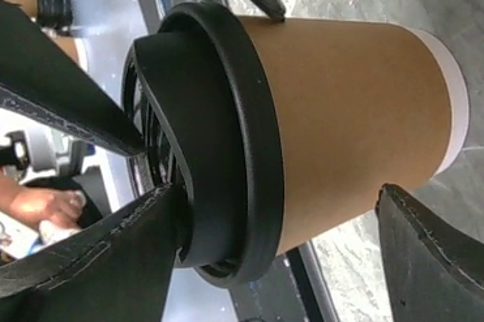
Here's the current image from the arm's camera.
how far is the tan cup located at (371, 95) off the gripper centerline, left or right? A rough figure will do. Don't use digits. -> Right by twenty-seven millimetres
would 43 millimetres of forward travel leave the gripper short of the tan cup located at (371, 95)
Write 1 for yes and 0 for no. -> 0
